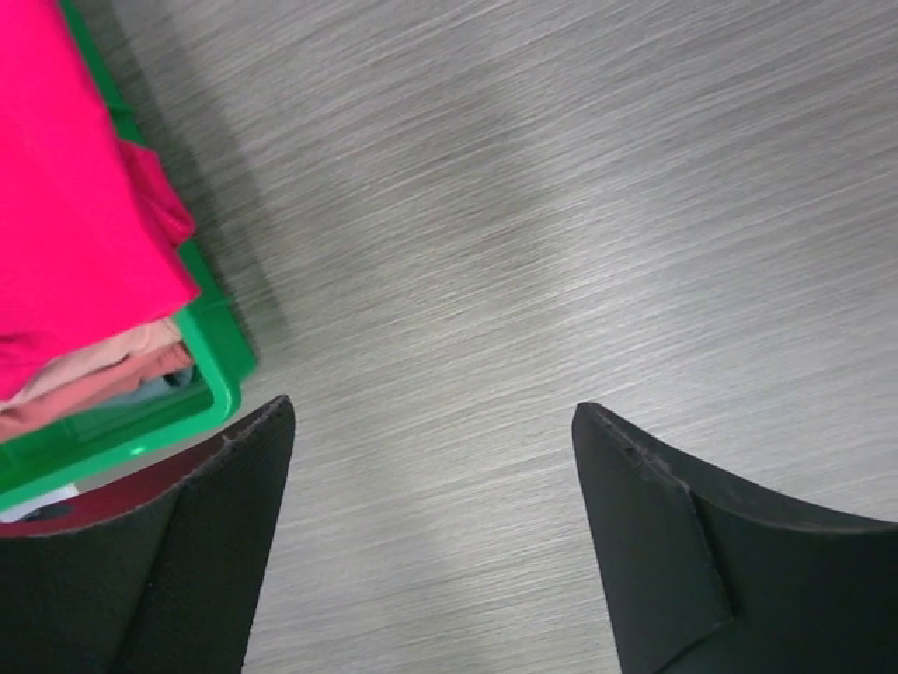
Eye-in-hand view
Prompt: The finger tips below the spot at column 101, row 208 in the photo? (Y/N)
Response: Y.

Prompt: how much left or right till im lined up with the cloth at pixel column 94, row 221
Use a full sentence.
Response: The lateral shift required before the jaws line up with the cloth at pixel column 94, row 221 is 17.2 cm left.

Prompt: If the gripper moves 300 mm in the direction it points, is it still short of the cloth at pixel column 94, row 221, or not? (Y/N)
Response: N.

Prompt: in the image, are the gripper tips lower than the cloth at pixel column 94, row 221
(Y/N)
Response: Y.

